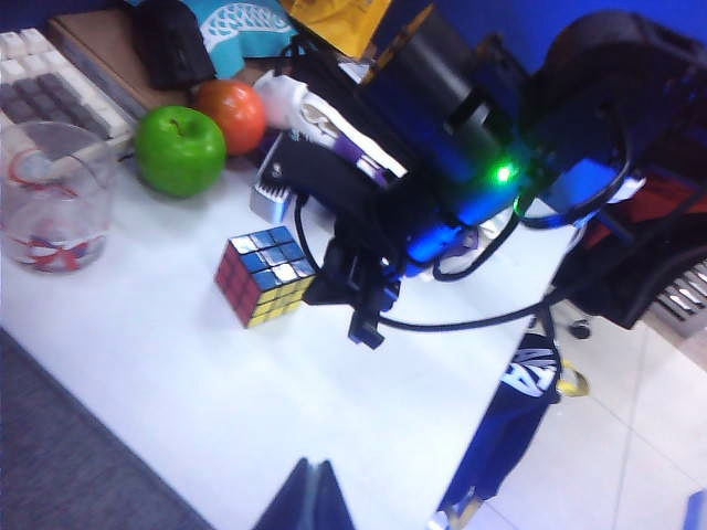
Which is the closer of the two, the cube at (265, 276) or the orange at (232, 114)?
The cube
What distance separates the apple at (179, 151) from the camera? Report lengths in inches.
Roughly 17.2 inches
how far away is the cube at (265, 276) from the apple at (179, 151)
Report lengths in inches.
Roughly 5.5 inches
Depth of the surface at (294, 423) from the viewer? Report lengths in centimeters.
Roughly 39.8 centimeters
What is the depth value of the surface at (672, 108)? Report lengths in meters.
Roughly 0.223 meters
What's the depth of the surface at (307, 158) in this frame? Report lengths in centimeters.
Roughly 31.4 centimeters
